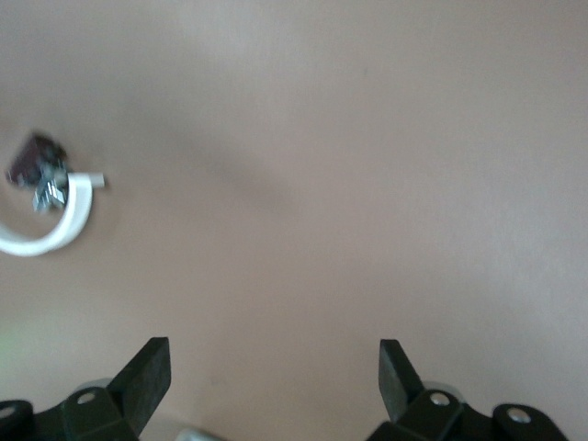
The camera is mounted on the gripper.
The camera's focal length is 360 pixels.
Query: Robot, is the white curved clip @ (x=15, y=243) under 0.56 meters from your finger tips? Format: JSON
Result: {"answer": true}
